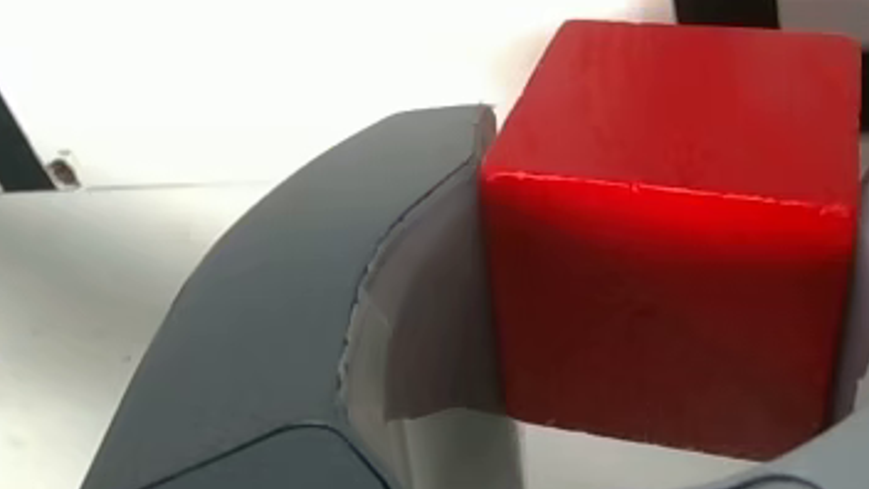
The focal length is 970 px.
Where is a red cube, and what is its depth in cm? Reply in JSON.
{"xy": [667, 166], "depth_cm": 10.3}
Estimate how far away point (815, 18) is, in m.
0.167
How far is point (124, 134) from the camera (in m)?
0.235
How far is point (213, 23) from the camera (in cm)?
20.7
